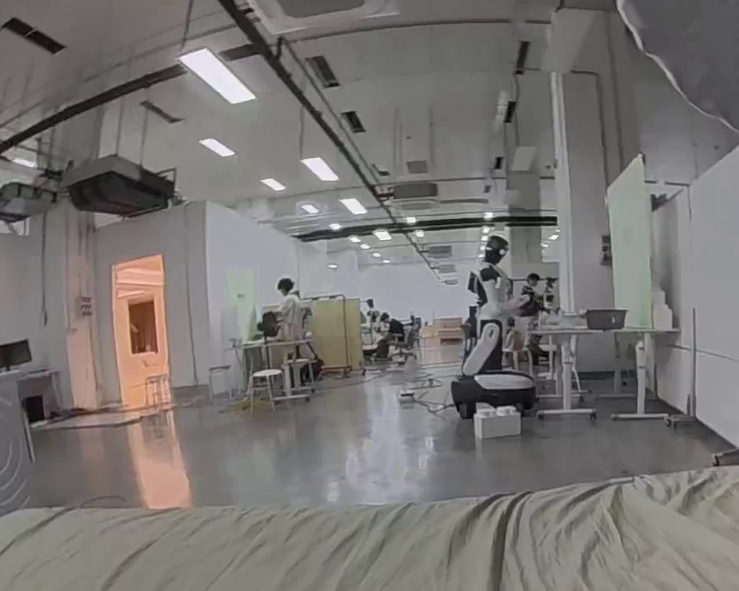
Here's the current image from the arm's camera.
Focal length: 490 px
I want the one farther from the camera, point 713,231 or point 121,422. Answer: point 121,422
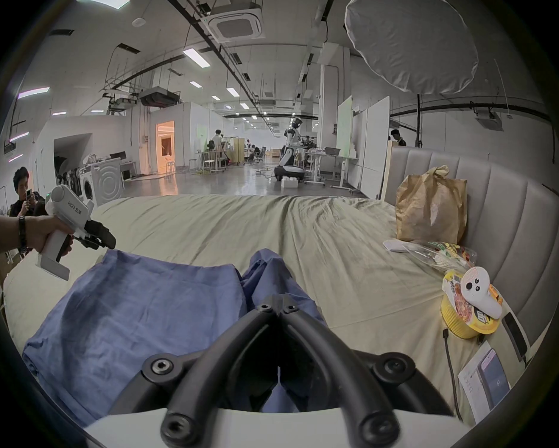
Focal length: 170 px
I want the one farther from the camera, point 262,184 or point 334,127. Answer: point 334,127
